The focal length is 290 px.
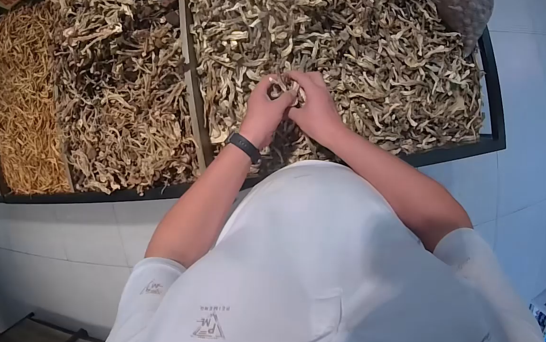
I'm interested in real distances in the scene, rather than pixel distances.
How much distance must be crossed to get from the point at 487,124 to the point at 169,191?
83.7cm

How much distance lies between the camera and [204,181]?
0.45m

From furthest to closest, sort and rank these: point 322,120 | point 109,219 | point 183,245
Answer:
1. point 109,219
2. point 322,120
3. point 183,245

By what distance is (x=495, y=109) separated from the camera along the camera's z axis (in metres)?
0.59

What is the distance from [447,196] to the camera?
1.211 ft

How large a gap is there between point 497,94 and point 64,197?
4.133ft

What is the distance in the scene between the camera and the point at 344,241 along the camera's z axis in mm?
301

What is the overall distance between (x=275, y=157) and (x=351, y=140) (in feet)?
0.80

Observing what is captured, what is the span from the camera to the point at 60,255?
1.95 m

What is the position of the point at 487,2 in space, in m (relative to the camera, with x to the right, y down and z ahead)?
(0.491, -0.362, 0.443)

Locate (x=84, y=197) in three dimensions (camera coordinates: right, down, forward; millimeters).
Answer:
(-528, 88, 696)

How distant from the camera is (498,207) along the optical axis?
1.52 metres

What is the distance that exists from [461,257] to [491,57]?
1.960 feet

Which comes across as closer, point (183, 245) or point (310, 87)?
point (183, 245)

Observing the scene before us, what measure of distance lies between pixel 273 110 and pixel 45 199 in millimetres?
809

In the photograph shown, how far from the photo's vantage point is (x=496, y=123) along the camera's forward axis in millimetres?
593

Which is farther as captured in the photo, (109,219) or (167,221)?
(109,219)

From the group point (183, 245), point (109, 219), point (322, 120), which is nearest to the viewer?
point (183, 245)

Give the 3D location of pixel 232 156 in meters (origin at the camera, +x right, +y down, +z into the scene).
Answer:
(-0.064, -0.023, 0.456)

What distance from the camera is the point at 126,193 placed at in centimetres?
66.2

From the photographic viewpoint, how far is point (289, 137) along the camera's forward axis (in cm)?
63.7

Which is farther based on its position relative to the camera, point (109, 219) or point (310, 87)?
point (109, 219)

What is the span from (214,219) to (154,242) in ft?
0.33
